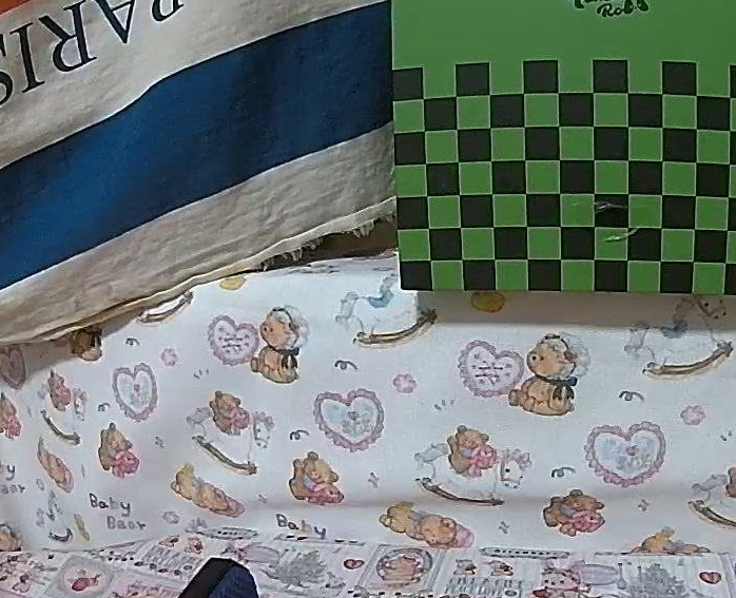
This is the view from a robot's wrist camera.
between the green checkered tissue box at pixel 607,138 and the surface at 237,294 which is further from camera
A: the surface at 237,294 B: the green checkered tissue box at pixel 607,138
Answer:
A
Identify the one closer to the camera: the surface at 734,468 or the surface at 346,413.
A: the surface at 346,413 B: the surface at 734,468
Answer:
B
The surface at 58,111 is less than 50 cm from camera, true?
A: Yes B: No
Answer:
A
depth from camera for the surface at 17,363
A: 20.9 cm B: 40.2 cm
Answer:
B
